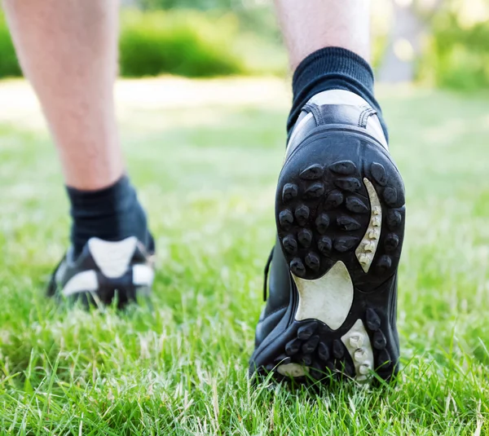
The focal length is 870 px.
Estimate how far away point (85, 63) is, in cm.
82.7
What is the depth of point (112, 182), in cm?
87.7
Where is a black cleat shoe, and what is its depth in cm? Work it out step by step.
Position in the image: (335, 249)
Endpoints: (325, 379), (347, 93)
Size in the image = √((347 − 325)² + (379 − 93)²) = 287 px
Real size ≈ 20.4 cm
Depth = focal length × real size / size in the image = 870 × 20.4 / 287 = 61.8 cm
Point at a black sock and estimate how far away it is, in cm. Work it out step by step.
Position in the image: (332, 78)
Endpoints: (292, 82), (372, 76)
Size in the image = √((372 − 292)² + (82 − 76)²) = 80 px
Real size ≈ 6.2 cm
Depth = focal length × real size / size in the image = 870 × 6.2 / 80 = 67.4 cm
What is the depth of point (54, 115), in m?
0.83
